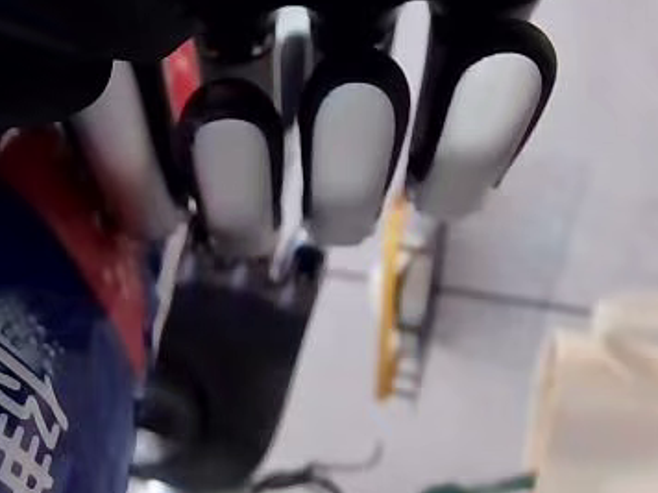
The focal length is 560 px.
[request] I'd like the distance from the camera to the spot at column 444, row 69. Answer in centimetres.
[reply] 9.1 cm
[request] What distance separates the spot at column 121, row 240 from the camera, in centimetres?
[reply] 10.8 cm
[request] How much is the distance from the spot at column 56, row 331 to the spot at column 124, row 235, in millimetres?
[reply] 30 mm
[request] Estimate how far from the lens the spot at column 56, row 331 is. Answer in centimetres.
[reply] 8.4 cm
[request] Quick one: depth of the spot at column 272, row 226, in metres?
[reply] 0.112 m
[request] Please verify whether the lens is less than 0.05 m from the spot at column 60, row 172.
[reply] No
